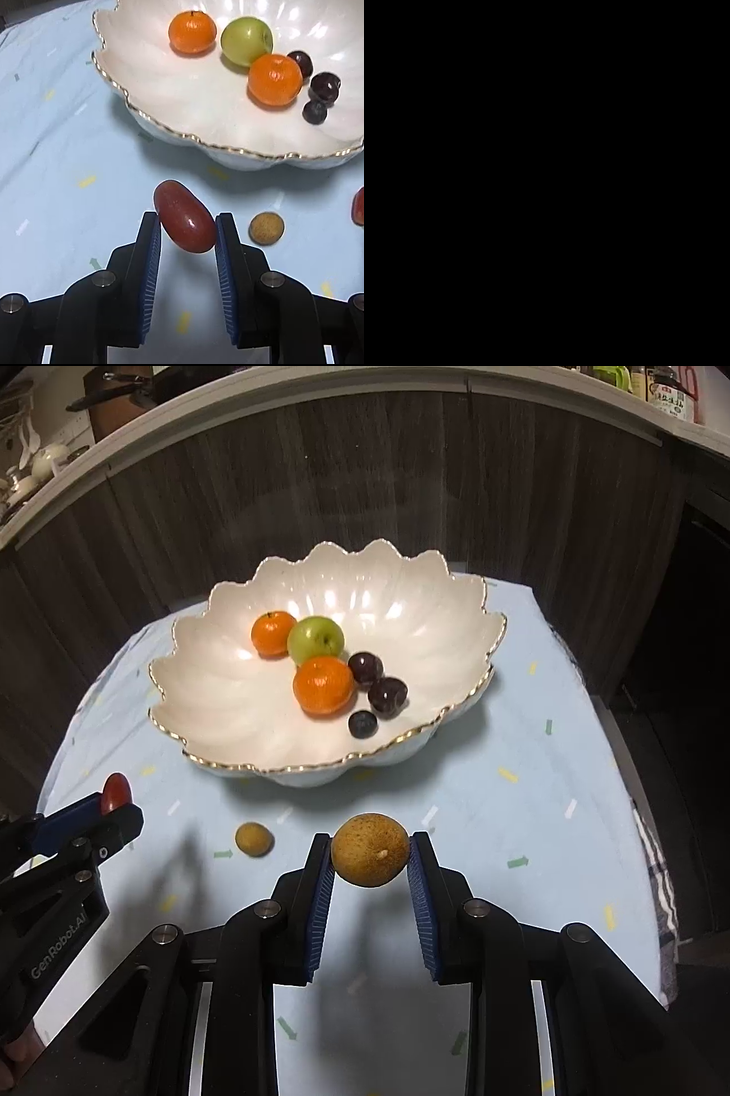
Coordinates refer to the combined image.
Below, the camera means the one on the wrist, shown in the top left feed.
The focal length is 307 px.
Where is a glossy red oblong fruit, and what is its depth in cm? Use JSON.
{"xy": [183, 223], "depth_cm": 11.7}
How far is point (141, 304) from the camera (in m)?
0.071
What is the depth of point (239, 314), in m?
0.067
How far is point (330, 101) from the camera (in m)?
0.250
